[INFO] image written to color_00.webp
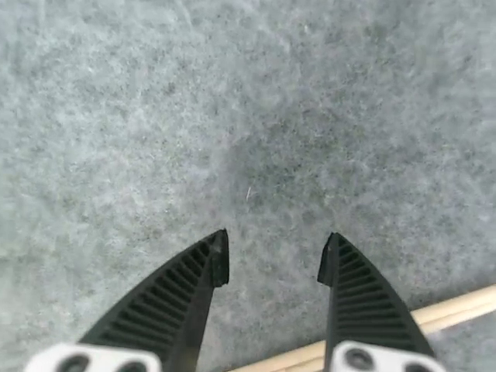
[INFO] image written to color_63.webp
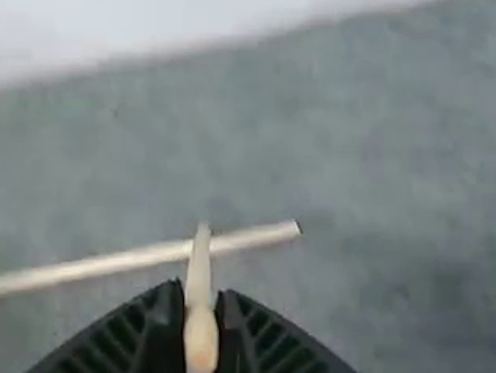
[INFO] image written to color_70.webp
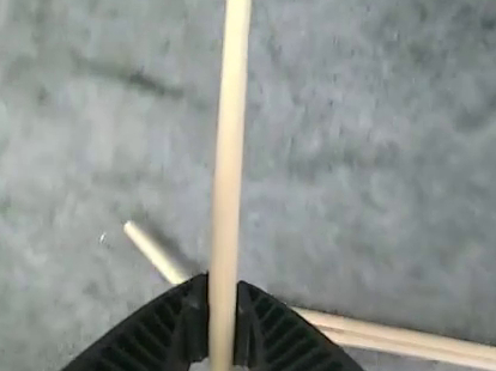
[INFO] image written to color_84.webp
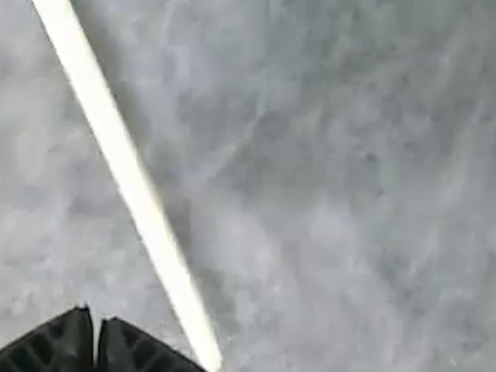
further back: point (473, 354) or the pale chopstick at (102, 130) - point (473, 354)
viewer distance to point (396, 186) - 6.3 inches
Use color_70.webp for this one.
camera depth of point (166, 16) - 7.4 inches
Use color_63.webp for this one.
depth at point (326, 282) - 10.5 inches
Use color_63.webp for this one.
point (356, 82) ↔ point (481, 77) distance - 2.0 inches
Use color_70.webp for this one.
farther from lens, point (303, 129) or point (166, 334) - point (303, 129)
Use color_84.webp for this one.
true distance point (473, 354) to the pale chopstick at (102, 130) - 3.9 inches
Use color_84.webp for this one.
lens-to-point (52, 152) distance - 5.9 inches
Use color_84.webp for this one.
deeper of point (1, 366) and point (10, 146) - point (10, 146)
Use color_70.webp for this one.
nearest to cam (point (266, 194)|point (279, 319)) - point (279, 319)
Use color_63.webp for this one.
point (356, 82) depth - 12.2 inches
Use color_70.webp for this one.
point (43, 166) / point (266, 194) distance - 3.5 inches
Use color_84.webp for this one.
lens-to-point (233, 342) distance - 6.8 inches
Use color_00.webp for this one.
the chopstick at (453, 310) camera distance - 5.8 inches
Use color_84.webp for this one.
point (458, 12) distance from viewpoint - 5.7 inches
